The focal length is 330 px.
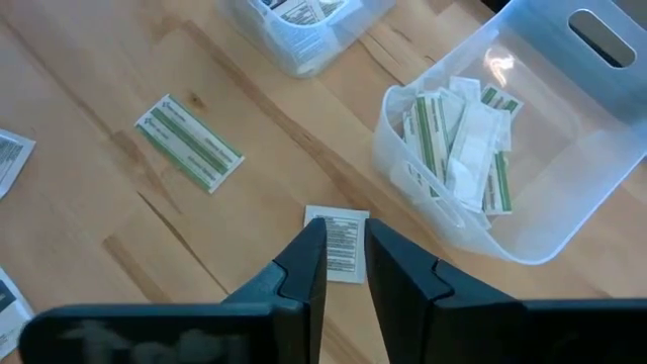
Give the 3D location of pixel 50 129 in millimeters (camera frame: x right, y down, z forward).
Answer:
(-221, -41, 264)

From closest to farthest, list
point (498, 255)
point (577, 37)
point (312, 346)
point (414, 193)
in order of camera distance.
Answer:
point (312, 346), point (498, 255), point (414, 193), point (577, 37)

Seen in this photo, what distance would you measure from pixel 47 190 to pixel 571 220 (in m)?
0.38

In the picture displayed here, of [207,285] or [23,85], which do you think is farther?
[23,85]

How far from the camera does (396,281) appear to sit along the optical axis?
0.257ft

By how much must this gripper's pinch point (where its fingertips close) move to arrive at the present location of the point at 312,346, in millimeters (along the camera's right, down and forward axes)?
(-12, 15, -44)

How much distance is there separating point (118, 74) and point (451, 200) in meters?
0.28

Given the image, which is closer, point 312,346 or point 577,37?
point 312,346

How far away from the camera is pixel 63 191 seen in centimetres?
25.4

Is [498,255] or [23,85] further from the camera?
[23,85]

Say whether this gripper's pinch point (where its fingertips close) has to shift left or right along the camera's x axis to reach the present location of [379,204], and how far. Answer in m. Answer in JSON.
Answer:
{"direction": "right", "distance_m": 0.037}

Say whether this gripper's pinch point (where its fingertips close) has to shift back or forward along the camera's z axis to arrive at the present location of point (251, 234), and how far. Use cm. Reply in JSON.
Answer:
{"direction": "forward", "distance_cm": 14.8}

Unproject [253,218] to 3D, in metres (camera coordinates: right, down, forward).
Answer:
(-0.054, 0.031, 0.260)

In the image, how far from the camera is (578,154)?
0.29 meters

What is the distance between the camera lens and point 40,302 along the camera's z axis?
0.23m

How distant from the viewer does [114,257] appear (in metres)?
0.24

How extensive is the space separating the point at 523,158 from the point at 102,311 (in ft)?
1.07

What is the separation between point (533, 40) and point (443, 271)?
0.34 meters

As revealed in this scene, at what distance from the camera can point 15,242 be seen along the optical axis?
243 mm

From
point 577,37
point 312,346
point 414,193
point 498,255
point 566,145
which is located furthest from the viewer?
point 566,145

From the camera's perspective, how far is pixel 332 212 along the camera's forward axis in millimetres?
264

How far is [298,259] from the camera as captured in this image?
0.248 ft

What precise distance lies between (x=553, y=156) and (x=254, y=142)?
0.26 meters

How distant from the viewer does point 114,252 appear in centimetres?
24.6

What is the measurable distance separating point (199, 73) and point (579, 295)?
368 millimetres

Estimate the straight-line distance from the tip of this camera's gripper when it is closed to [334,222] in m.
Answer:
0.15

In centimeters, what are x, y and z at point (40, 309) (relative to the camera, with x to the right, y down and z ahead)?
(-20.1, 9.3, 23.3)
